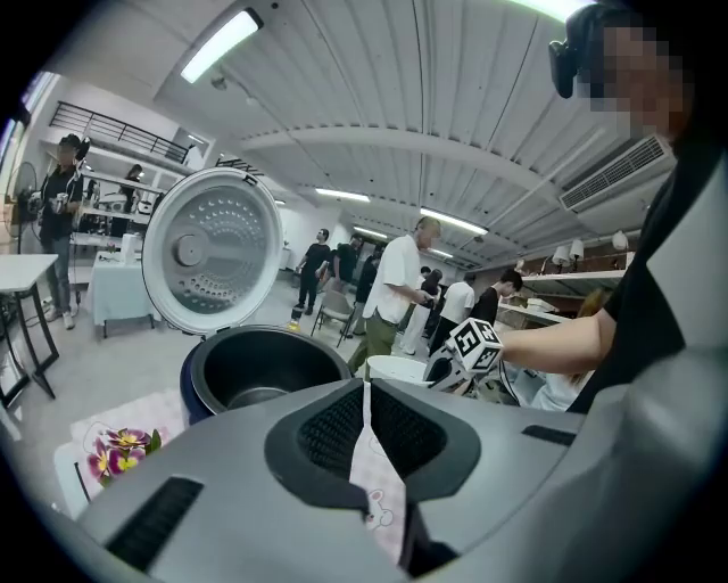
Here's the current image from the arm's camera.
Q1. What's the depth of the surface at column 274, row 374 in this frame?
A1. 1.1 feet

Q2. How far would I have to move to get from the surface at column 274, row 374 to the surface at column 247, row 330 in a straight line?
A2. 0.4 feet

Q3. Estimate the camera's range to the surface at column 358, row 158.
A3. 7.9 feet

